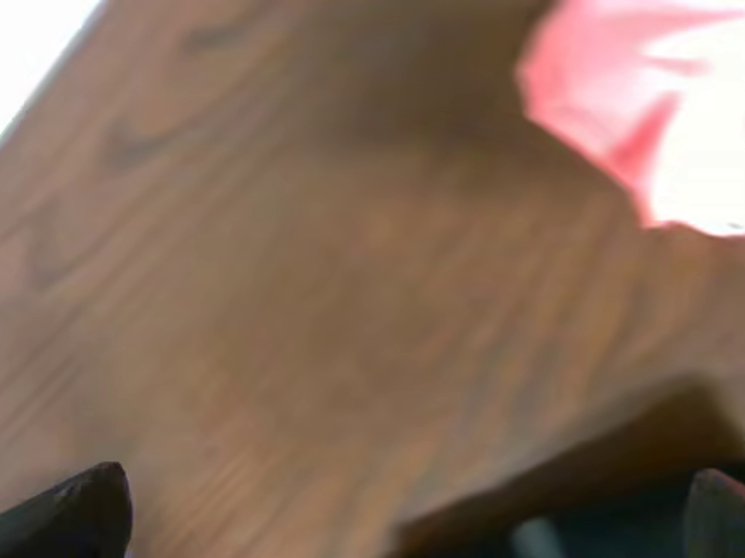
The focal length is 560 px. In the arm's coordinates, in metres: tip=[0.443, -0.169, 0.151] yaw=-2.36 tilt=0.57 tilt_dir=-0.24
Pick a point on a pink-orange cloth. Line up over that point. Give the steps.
Pink-orange cloth: pixel (725, 97)
Where the gripper would land: (525, 405)
Error right in the picture ≈ 0.072 m
Error up in the picture ≈ 0.111 m
Picture right, in the arm's axes = (cos(yaw), sin(yaw)) = (cos(-2.36), sin(-2.36)) = (-0.710, -0.704)
Picture up, in the arm's axes = (-sin(yaw), cos(yaw)) = (0.704, -0.710)
Move = error right · picture right + error up · picture up = 0.072 · (-0.710, -0.704) + 0.111 · (0.704, -0.710) = (0.027, -0.129) m
Goal = tip + move = (0.443, -0.169) + (0.027, -0.129) = (0.470, -0.298) m
Distance to move = √(0.027² + (-0.129)²) = 0.132 m
Lined up to begin with (within 0.02 m)? 0.132 ≥ 0.02, so no
